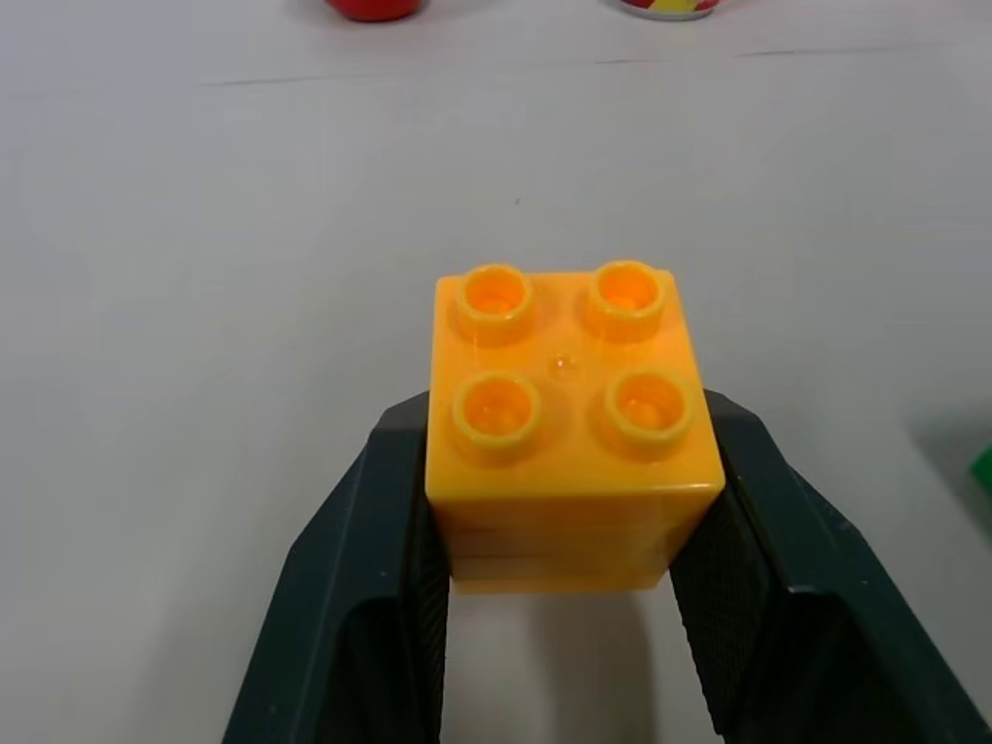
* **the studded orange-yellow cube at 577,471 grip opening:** 3.2cm.
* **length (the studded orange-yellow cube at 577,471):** 4.5cm.
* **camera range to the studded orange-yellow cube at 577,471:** 6.6cm.
